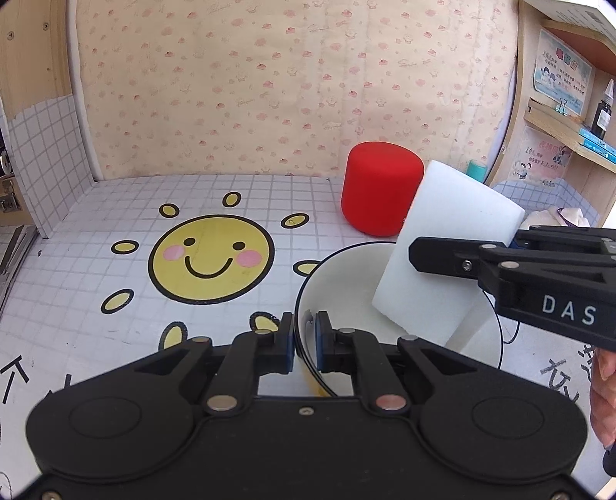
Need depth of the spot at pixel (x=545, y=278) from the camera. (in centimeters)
6.7cm.
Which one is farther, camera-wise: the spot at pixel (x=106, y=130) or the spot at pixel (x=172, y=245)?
The spot at pixel (x=106, y=130).
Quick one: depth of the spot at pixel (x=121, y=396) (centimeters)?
5.3cm.
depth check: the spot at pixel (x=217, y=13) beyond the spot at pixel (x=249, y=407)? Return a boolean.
True
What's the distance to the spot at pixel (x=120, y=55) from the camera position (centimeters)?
23.3cm.
